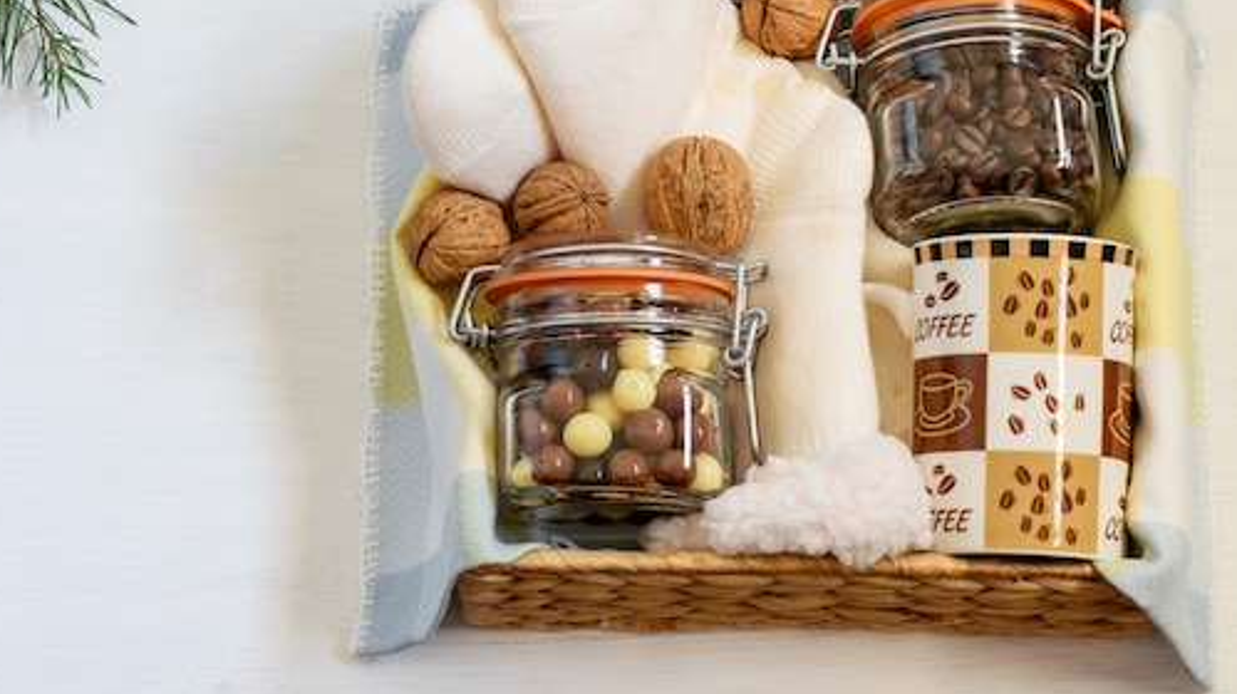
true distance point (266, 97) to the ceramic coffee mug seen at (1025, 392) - 0.329 metres
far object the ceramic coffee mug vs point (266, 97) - point (266, 97)
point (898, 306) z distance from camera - 1.023 metres
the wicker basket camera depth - 0.971 metres
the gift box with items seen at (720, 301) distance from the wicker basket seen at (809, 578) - 0.098 metres
